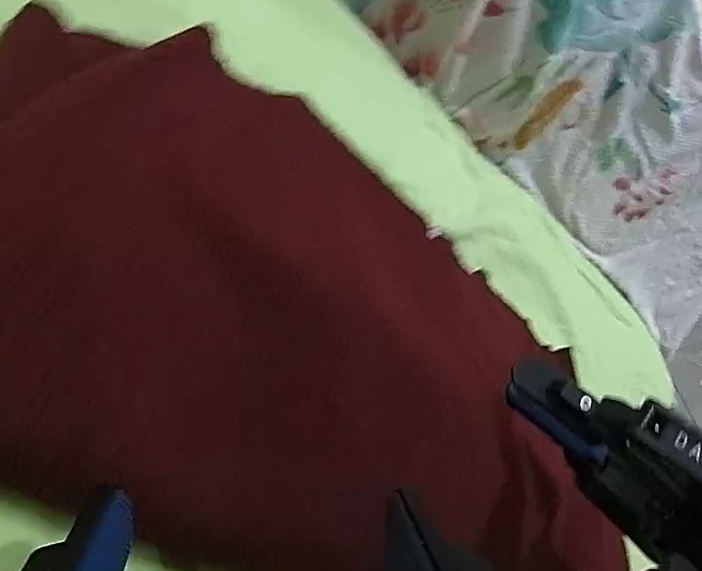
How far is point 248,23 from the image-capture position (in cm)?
36.0

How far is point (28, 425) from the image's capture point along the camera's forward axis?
0.122m

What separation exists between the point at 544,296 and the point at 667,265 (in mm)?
476

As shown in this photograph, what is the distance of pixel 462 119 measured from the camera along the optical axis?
618 mm

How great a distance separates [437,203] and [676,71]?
1.582 ft

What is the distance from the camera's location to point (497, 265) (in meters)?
0.511

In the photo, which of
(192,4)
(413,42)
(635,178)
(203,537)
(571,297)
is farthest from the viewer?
(635,178)

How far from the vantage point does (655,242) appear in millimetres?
828

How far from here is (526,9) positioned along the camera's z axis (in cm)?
53.2

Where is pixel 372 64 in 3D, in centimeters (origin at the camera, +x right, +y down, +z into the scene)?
(2.5, -20.8, 49.8)

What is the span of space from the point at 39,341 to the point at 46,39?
0.492 ft

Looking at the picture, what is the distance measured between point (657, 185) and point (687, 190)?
0.081m

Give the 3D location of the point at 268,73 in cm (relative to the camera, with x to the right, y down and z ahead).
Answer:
(-5.0, -14.2, 35.0)

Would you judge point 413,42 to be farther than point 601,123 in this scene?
No

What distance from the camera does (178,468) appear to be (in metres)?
0.151

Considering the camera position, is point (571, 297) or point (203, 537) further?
point (571, 297)

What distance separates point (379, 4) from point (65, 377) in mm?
510

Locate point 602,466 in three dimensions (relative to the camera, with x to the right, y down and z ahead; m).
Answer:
(0.126, 0.083, 0.244)

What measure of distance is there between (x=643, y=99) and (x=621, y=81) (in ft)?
0.178

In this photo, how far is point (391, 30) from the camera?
54.6 cm

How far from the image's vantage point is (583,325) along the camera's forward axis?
0.636 m

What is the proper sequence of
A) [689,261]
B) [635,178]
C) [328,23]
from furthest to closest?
1. [689,261]
2. [635,178]
3. [328,23]

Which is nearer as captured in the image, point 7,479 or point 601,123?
point 7,479
